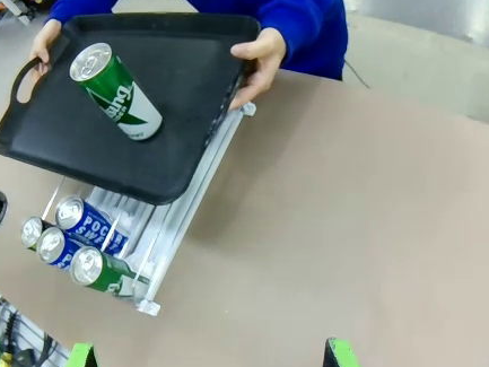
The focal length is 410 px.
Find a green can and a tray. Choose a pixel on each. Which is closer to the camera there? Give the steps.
Green can: at (96, 270), depth ~ 50.3 cm
Tray: at (176, 53), depth ~ 55.6 cm
Comparison: 50.3 < 55.6
Answer: green can
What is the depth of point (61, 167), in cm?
55.4
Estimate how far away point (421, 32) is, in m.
1.652
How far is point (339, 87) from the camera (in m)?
0.635
